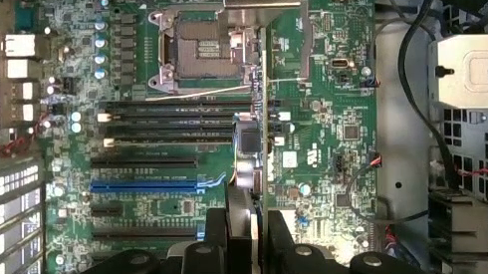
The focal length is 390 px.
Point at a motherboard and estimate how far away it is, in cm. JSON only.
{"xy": [166, 86], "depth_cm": 33.3}
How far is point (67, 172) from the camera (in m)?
0.34
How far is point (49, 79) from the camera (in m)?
0.33
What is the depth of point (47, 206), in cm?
33.6
